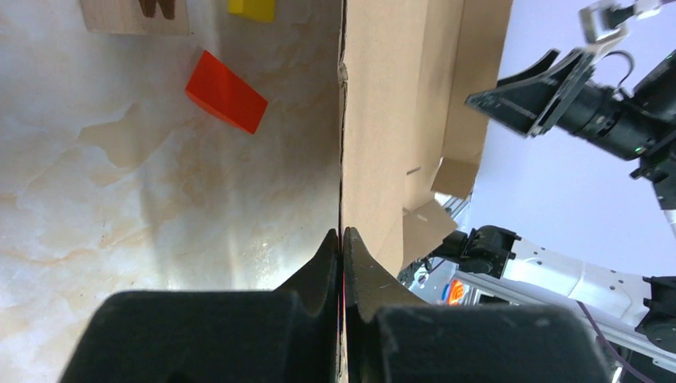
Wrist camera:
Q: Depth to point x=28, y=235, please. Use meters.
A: Roughly 0.148 meters.
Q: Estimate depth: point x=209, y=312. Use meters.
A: The depth is 0.033 meters.
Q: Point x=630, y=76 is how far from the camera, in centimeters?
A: I'd estimate 67.4 centimeters.
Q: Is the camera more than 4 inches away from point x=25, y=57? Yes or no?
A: yes
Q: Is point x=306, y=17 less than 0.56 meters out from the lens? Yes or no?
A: yes
